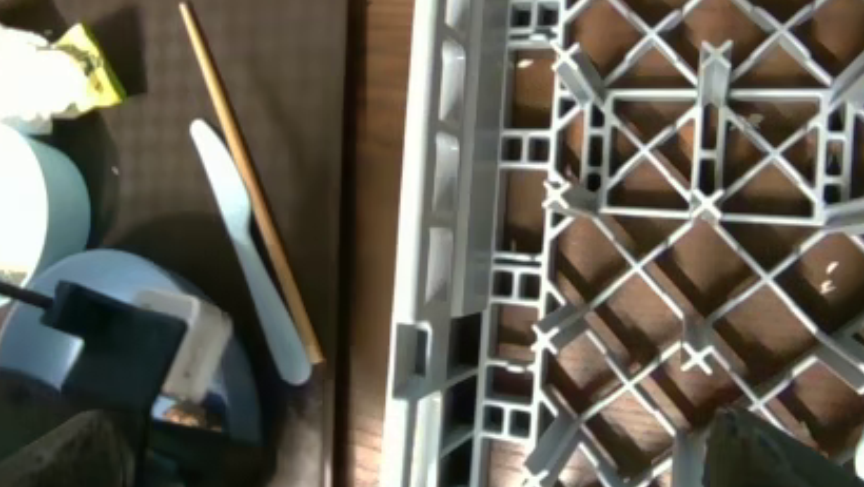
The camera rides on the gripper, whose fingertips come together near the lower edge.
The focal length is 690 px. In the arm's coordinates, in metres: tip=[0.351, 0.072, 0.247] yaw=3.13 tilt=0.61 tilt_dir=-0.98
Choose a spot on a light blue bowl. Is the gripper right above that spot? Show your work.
Light blue bowl: pixel (36, 348)
Spot straight below the gripper: (615, 321)
Offset right in the picture ~ -0.329 m
Offset up in the picture ~ -0.026 m
Picture right, in the arm's axes = (cos(yaw), sin(yaw)) = (cos(3.13), sin(3.13)) = (-1.000, 0.012)
Picture up, in the arm's axes = (-sin(yaw), cos(yaw)) = (-0.012, -1.000)
Move = offset right * picture right + offset up * picture up = -0.329 * (-1.000, 0.012) + (-0.026) * (-0.012, -1.000) = (0.329, 0.022) m
Target = tip + move = (0.351, 0.072) + (0.329, 0.022) = (0.680, 0.094) m
Length of the move = sqrt(0.329**2 + 0.022**2) = 0.330 m
Lined up (within 0.02 m)? 0.330 >= 0.02, so no
